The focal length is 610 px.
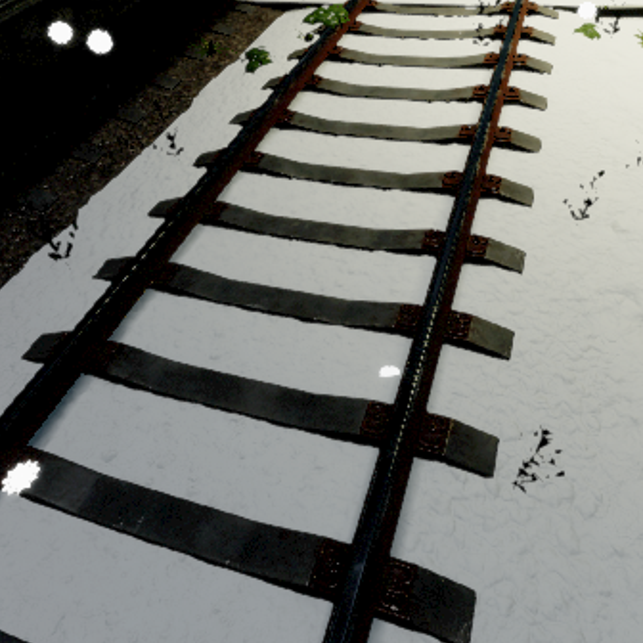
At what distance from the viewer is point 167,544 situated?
10.6 feet

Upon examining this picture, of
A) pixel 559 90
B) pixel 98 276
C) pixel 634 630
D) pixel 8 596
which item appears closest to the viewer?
pixel 634 630

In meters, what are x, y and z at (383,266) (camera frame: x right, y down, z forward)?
(0.45, -0.41, 4.39)

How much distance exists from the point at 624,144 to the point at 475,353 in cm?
285

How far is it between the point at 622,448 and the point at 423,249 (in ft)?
5.70

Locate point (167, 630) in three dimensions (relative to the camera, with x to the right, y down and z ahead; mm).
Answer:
(-682, 1337, 3029)

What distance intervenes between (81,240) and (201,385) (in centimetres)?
211

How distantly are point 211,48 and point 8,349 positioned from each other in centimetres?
472

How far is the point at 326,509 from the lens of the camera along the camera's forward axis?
3.26 meters

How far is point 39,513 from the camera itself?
11.3 ft

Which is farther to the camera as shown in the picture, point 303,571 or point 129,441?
point 129,441

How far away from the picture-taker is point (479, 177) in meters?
4.76

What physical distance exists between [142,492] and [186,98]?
4.78 m

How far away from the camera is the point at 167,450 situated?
3.61 m

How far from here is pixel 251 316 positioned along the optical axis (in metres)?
4.22

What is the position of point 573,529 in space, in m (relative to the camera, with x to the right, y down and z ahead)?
(1.22, 0.97, 3.15)

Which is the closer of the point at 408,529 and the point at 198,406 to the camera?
the point at 408,529

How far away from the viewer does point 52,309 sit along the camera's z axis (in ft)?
14.7

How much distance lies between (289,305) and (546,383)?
1.68 meters

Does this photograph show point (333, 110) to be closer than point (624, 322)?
No

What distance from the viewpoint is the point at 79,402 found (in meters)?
3.88

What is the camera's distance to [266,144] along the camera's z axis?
18.4 feet

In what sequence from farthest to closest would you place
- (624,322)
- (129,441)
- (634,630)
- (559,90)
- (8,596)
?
(559,90) → (624,322) → (129,441) → (8,596) → (634,630)
